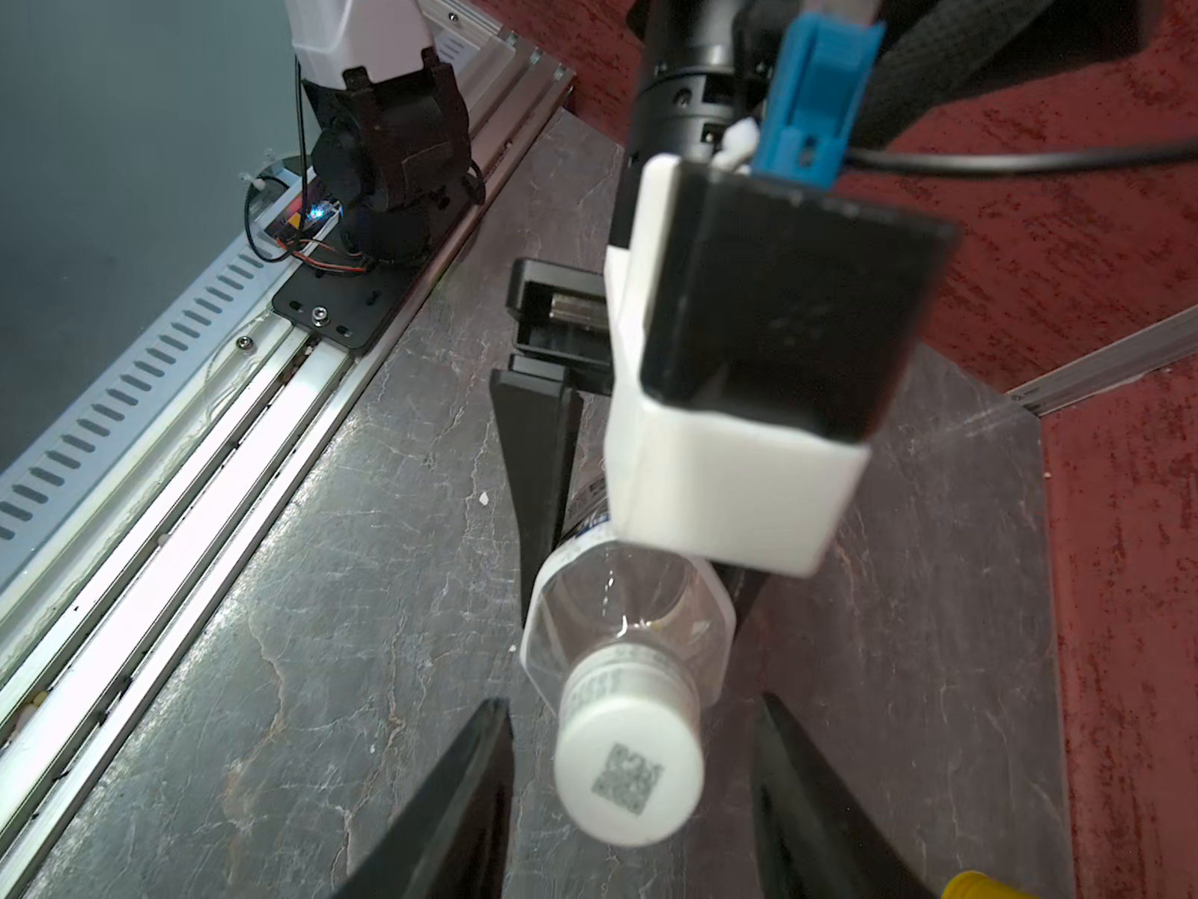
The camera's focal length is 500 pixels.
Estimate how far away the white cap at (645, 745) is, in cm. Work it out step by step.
Real span ≈ 2.6 cm
Edges: (556, 745), (699, 745)
Span in the image = 699 - 556 = 143 px
Depth = focal length × real span / span in the image = 500 × 2.6 / 143 = 9.1 cm
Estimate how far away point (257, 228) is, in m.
0.388
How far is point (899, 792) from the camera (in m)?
0.415
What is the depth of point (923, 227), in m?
0.049
